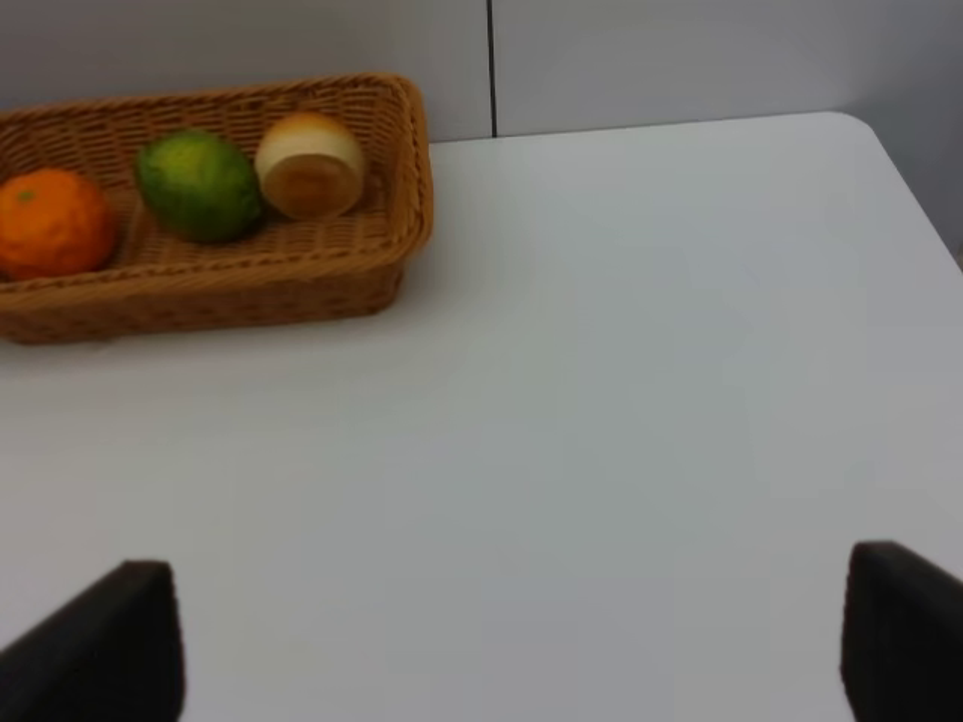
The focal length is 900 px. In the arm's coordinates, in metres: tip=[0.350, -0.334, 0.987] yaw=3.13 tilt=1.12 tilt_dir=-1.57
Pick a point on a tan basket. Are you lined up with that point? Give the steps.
Tan basket: pixel (226, 285)
Going straight down, the gripper lands: below the image
Gap right in the image ~ -0.144 m
Gap up in the image ~ 0.299 m
Image right, in the arm's axes = (cos(yaw), sin(yaw)) = (cos(3.13), sin(3.13)) = (-1.000, 0.012)
Image up, in the arm's axes = (-sin(yaw), cos(yaw)) = (-0.012, -1.000)
Move = gap right * image right + gap up * image up = -0.144 * (-1.000, 0.012) + 0.299 * (-0.012, -1.000) = (0.140, -0.301) m
New position = tip + move = (0.350, -0.334) + (0.140, -0.301) = (0.490, -0.635) m
Distance to move = sqrt(0.140**2 + (-0.301)**2) = 0.332 m
Lined up (within 0.02 m)? 0.332 >= 0.02, so no
